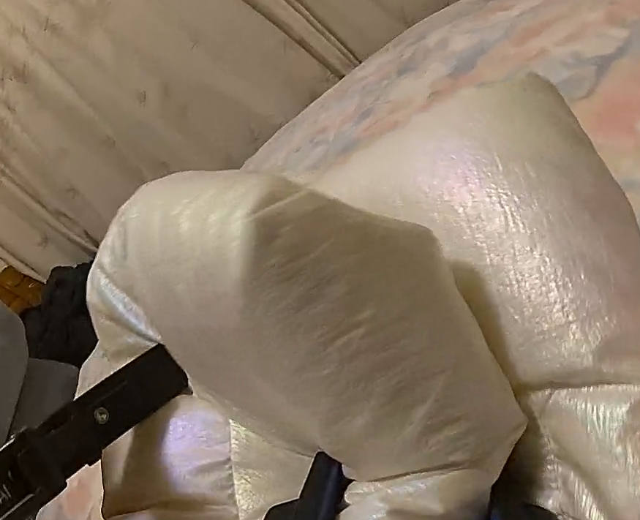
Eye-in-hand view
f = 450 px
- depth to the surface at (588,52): 37.9 centimetres
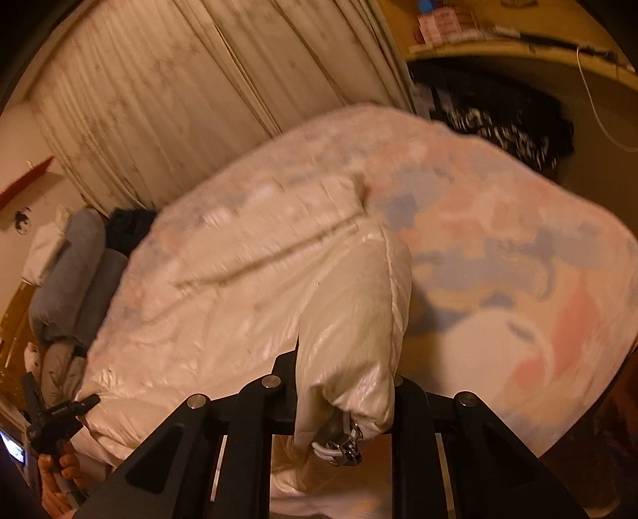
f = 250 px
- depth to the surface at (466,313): 28.1 centimetres
